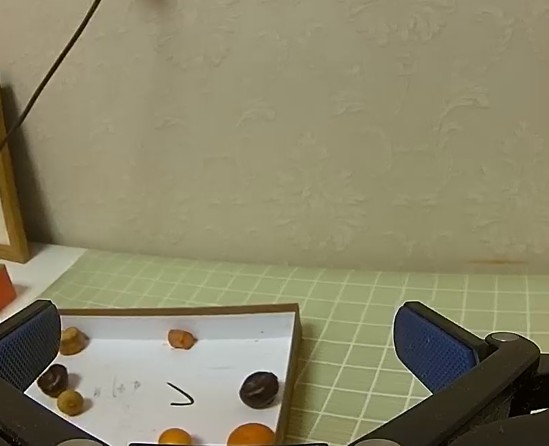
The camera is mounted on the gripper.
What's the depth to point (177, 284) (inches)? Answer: 28 in
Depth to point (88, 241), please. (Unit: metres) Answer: 0.87 m
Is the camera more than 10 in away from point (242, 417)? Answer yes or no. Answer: Yes
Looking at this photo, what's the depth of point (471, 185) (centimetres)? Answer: 58 cm
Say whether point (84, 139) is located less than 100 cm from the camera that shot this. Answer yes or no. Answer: Yes
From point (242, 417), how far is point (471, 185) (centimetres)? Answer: 37 cm
